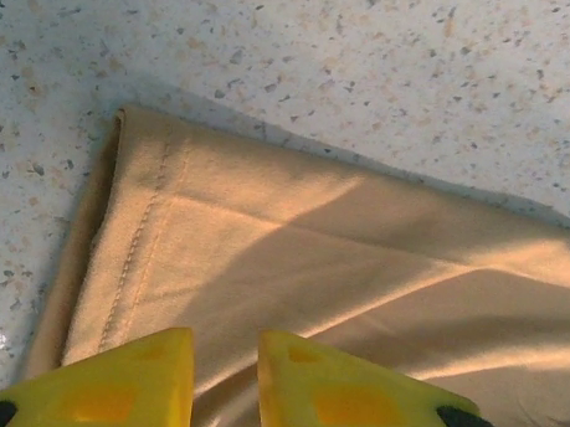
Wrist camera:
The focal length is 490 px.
Q1. What direction, left or right, puts the gripper in line with the t-shirt located at (343, 278)?
A1. right

Q2. Along the tool's pointing axis, how far past the tip is the t-shirt located at (343, 278) in centimetres? Roughly is fine.
A2. 6

